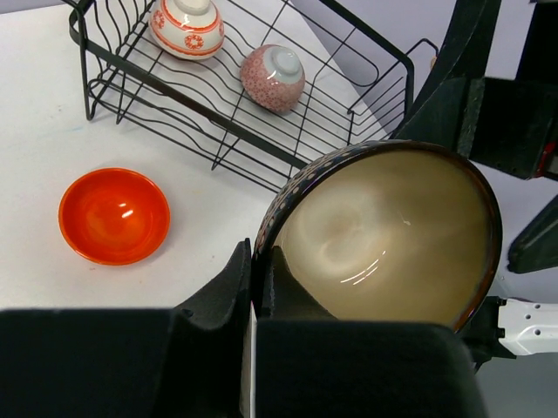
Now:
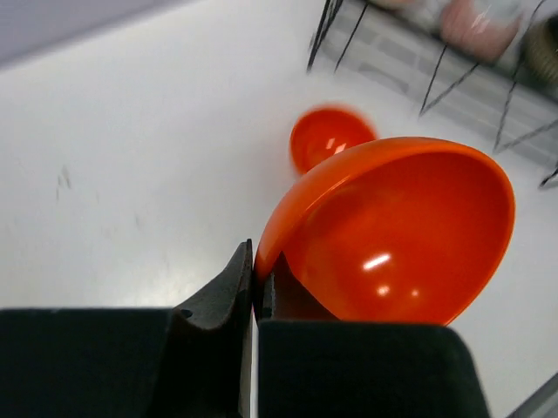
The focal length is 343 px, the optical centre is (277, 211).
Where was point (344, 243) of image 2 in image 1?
hidden
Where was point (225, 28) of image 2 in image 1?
out of view
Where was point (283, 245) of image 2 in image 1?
moved
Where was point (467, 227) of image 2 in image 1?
hidden
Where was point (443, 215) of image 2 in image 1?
hidden
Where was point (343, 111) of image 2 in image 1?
[119, 174]
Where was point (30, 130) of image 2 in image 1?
out of view
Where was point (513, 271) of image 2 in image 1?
hidden
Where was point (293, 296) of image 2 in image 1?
on the gripper
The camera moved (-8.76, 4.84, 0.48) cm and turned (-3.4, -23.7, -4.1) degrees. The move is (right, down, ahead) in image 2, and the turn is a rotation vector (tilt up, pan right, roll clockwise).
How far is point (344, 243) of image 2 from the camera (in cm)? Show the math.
Same point in image 1: hidden, so can't triangulate
Estimated depth ≈ 17.8 cm
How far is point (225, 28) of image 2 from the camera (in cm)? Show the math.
Same point in image 1: out of view, so can't triangulate
Estimated depth ≈ 49.0 cm
